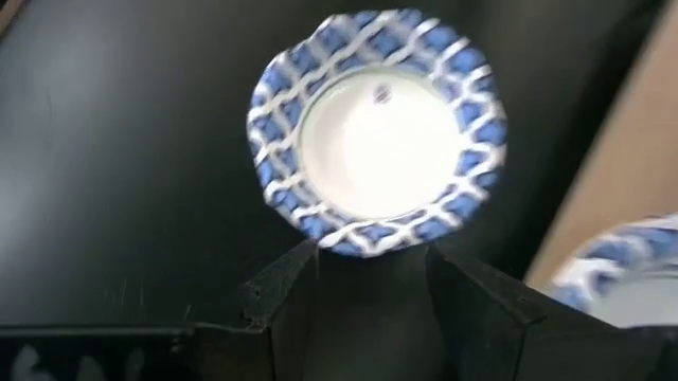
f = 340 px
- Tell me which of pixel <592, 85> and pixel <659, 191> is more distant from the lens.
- Pixel <592, 85>.
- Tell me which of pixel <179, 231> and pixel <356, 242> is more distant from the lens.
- Pixel <179, 231>.
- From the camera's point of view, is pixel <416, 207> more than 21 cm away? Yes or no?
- Yes.
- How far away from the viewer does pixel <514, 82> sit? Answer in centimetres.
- About 28.8 cm.
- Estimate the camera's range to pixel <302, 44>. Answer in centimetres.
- About 25.5 cm.
